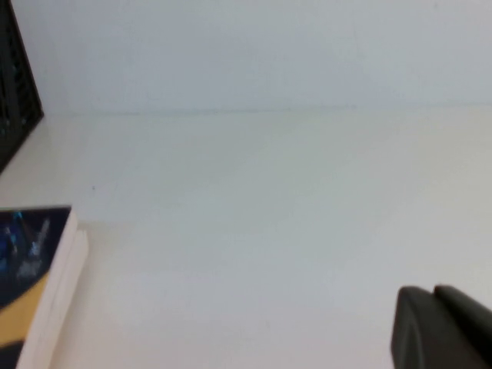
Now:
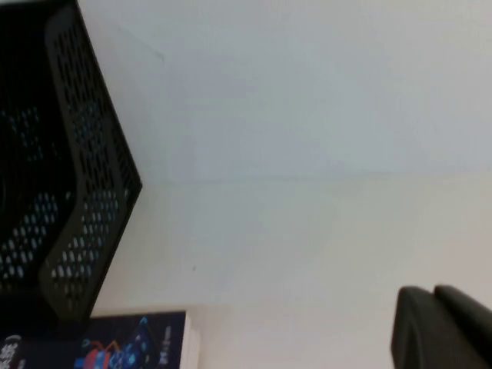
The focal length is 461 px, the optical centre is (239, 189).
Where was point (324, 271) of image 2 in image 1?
[237, 188]
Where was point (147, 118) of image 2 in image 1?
[52, 34]
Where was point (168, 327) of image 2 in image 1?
[47, 222]
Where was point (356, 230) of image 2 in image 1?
[274, 156]
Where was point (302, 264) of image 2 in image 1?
[214, 182]
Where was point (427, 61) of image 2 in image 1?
out of view
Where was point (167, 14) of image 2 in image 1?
out of view
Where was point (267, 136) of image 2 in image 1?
[186, 64]
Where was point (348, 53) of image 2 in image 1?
out of view
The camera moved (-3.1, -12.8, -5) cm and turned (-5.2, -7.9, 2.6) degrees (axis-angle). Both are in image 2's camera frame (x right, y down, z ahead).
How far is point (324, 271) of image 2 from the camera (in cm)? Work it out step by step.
In image 1: (237, 188)
Lens distortion: small
With the camera's turn undone = (237, 188) rotated by (5.2, 7.9, -2.6) degrees = (300, 144)
Shift in y = 144 - 271 = -127 px
Pixels from centre = 144 - 189 = -45 px
Depth = (focal length * move down - pixels from centre * move ahead) / shift = (461 * (-12.8) - (-45) * (-5)) / (-127) = (-5900.8 - 225) / (-127) = -6125.8 / (-127) = 48.2 cm
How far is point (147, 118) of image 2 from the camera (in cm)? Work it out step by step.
In image 1: (52, 34)
Lens distortion: small
With the camera's turn undone = (52, 34) rotated by (5.2, 7.9, -2.6) degrees = (110, 2)
Shift in y = 2 - 118 = -116 px
Pixels from centre = 2 - 189 = -187 px
Depth = (focal length * move down - pixels from centre * move ahead) / shift = (461 * (-12.8) - (-187) * (-5)) / (-116) = (-5900.8 - 935) / (-116) = -6835.8 / (-116) = 58.9 cm
